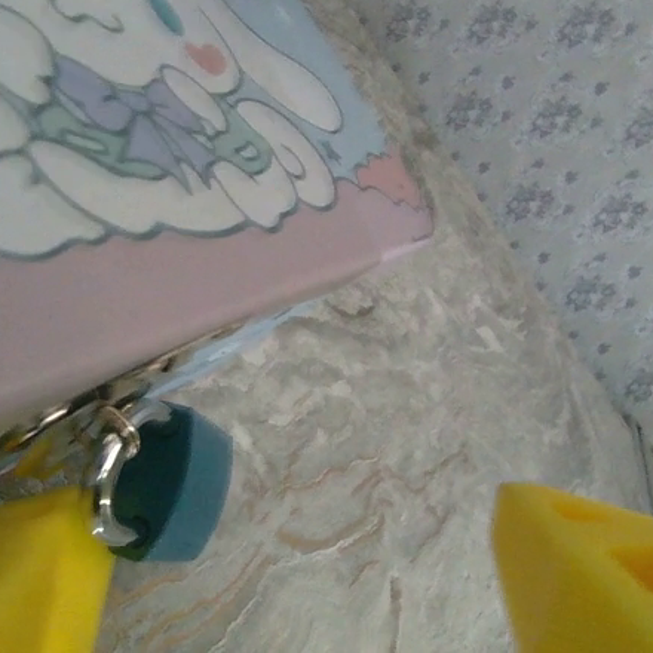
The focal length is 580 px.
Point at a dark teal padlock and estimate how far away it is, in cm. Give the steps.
Location: (169, 496)
Edge pixels: (150, 560), (192, 410)
Apparent span = sqrt((192 - 150)^2 + (560 - 410)^2) = 156 px
Physical span ≈ 2.2 cm
Depth = focal length * physical span / apparent span = 580 * 2.2 / 156 = 8.2 cm
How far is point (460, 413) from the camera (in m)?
0.283
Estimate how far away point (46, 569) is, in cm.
7.3
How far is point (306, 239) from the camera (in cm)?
7.8
